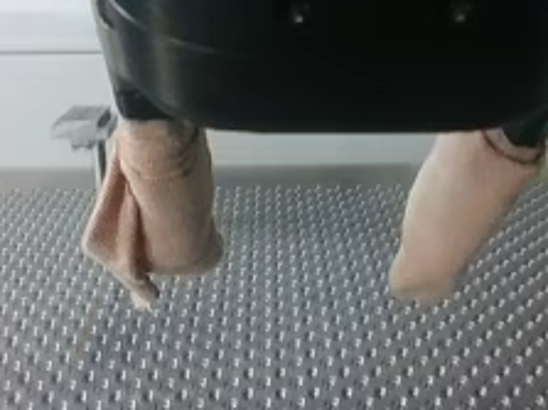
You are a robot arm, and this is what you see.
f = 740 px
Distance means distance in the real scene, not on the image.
the point at column 15, row 155 to the point at column 318, row 389 dist: 975 mm.
the point at column 15, row 155/the point at column 318, row 389 closer to camera: The point at column 318, row 389.
closer to viewer the point at column 57, row 77 vs the point at column 291, row 288: The point at column 291, row 288.
viewer distance to the point at column 47, row 266: 601 mm.
